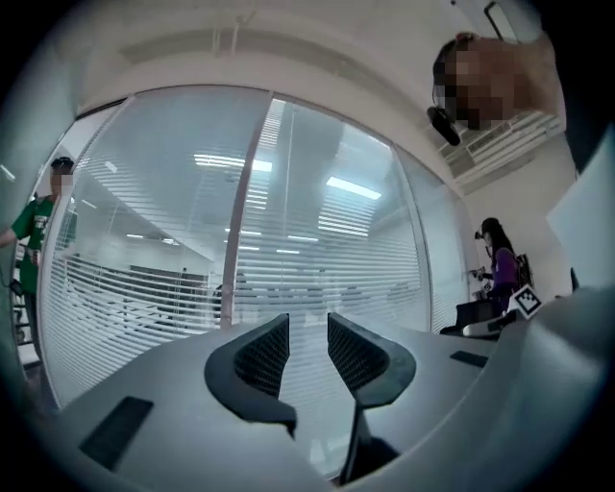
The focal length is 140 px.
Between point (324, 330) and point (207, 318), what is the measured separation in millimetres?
349

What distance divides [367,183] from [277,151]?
457 mm

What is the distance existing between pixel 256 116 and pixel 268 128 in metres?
0.097

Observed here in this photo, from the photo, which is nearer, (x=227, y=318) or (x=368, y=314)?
(x=227, y=318)

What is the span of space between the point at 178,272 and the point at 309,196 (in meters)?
0.480

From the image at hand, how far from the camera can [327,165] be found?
591mm

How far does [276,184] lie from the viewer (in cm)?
47.6

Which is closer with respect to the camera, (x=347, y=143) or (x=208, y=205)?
(x=208, y=205)

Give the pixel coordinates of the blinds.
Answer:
(327, 260)

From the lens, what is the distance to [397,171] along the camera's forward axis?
82.6cm

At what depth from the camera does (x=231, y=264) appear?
36.2cm

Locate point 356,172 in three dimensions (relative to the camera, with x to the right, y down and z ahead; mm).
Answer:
(244, -363, 657)

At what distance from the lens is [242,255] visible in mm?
381

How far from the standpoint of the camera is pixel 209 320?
319 millimetres

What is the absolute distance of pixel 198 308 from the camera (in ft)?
1.027

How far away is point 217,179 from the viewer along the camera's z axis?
1.304ft

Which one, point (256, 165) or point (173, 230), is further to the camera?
point (256, 165)

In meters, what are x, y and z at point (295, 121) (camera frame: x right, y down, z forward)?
(-0.056, -0.613, 0.589)
